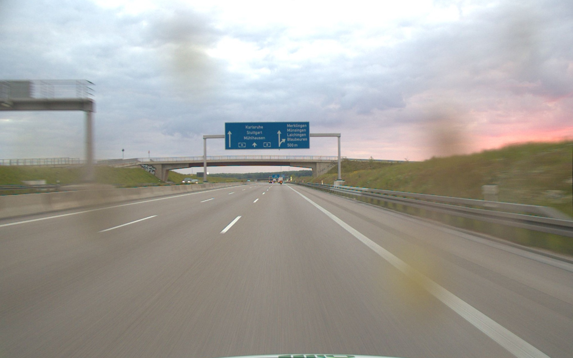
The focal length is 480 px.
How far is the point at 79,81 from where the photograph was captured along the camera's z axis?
91.4 feet

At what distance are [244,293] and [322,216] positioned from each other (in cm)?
1348

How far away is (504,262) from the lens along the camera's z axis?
360 inches

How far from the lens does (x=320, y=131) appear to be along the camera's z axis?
73415 mm

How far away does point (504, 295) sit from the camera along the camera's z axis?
21.3ft

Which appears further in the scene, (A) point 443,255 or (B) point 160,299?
(A) point 443,255

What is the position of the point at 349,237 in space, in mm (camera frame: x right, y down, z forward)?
(1572, 1567, 12940)

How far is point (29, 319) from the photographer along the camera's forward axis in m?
5.22

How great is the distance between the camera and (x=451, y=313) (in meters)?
5.64

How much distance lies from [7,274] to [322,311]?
5.40 m

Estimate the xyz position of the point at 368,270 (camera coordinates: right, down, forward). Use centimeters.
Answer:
(132, 153, 824)

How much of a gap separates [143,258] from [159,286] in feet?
8.28

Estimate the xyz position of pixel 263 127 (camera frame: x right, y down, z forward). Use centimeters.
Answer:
(-421, -711, 7337)

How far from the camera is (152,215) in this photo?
20.1 m

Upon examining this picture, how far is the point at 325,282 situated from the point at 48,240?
26.3 feet

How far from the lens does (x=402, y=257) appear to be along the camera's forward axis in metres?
9.67

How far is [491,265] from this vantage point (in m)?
8.74

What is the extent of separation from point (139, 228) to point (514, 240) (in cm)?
1066

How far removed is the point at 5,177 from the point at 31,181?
485 cm

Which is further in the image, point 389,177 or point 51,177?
point 51,177

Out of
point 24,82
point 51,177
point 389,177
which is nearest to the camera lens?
point 24,82

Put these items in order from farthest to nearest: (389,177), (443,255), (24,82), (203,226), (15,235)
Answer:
1. (389,177)
2. (24,82)
3. (203,226)
4. (15,235)
5. (443,255)

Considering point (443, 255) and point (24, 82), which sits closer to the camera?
point (443, 255)
